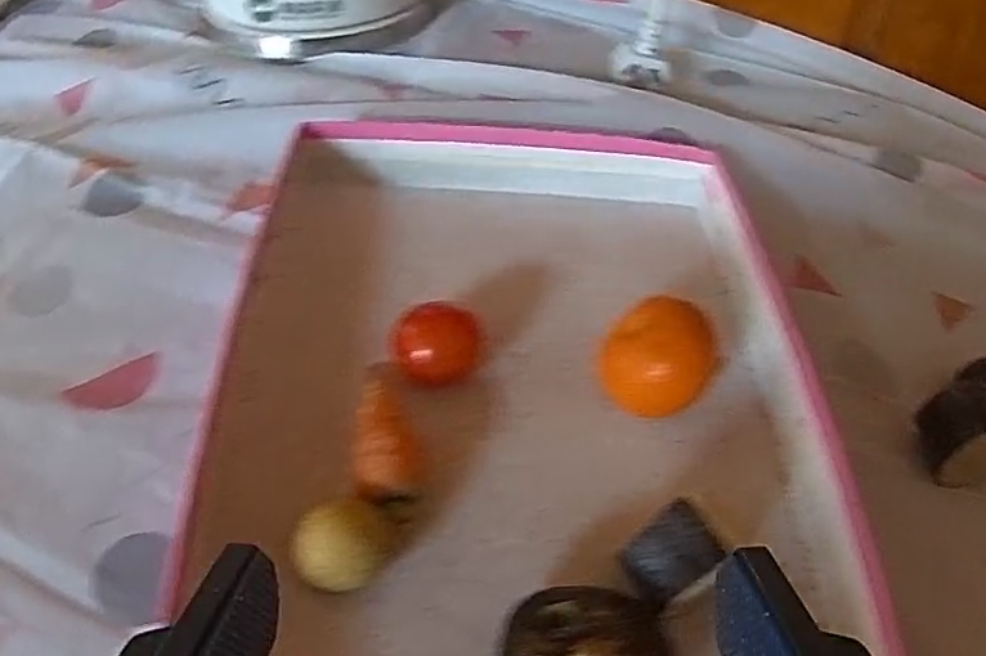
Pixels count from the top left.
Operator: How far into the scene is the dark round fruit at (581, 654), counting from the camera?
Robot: 177 mm
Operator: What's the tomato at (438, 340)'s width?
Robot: 30 mm
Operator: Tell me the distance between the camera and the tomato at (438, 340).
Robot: 252 mm
